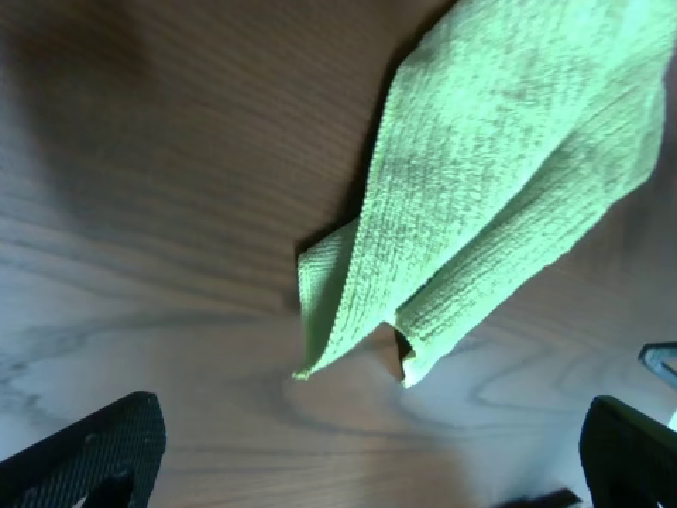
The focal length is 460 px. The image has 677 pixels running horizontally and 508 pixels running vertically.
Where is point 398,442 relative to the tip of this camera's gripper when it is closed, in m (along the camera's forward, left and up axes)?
(0.232, -0.038, -0.102)

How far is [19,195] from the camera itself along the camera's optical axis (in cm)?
15.0

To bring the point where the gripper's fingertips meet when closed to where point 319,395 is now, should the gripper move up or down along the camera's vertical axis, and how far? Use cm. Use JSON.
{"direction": "down", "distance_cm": 4.7}

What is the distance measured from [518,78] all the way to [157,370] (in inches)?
8.22

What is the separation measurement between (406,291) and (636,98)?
19.9 cm

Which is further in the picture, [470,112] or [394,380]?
[394,380]

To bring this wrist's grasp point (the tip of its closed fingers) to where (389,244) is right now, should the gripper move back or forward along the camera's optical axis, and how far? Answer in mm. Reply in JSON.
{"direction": "forward", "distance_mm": 103}

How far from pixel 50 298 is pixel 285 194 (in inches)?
3.74

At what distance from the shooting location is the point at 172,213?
0.583ft

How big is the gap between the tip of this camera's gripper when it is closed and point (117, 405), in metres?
0.047

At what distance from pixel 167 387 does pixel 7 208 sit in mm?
96

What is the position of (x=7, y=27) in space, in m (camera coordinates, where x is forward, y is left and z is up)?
(0.133, 0.092, 0.063)

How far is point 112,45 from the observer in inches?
5.79

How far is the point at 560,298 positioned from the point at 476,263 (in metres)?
0.196

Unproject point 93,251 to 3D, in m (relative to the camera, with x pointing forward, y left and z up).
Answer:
(0.168, 0.087, 0.001)

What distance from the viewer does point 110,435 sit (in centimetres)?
8.0

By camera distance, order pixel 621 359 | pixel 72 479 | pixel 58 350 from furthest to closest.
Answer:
pixel 621 359
pixel 58 350
pixel 72 479

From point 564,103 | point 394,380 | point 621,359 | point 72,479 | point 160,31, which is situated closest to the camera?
point 72,479

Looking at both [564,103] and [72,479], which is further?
[564,103]

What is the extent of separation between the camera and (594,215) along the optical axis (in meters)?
0.267

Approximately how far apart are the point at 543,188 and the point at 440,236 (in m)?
0.087

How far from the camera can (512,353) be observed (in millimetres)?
374

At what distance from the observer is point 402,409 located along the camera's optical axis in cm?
31.5

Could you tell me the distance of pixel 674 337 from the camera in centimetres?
64.4

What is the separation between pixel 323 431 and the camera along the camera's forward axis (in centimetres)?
27.7

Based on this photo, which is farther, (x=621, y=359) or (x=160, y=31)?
(x=621, y=359)

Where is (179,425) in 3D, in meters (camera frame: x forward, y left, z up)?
(0.217, 0.073, -0.080)
